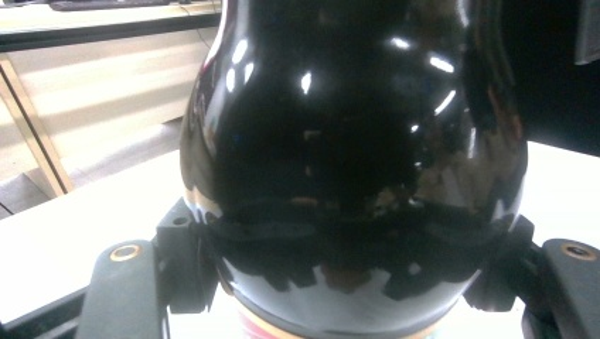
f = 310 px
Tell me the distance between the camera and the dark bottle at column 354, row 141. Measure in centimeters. 5.1 cm
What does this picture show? A shiny black rounded object is held between two dark gripper fingers above a white surface.
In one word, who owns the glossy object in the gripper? Unknown
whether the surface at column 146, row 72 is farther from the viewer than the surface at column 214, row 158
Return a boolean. True
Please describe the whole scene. A glossy black object with a rounded shape fills the middle of the view, with bright lights reflected on its surface. Dark gripper fingers are on either side of it, and a white surface lies below. In the background on the left there is a pale wooden piece of furniture and a grey floor.
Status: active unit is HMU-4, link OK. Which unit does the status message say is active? The active unit is HMU-4.
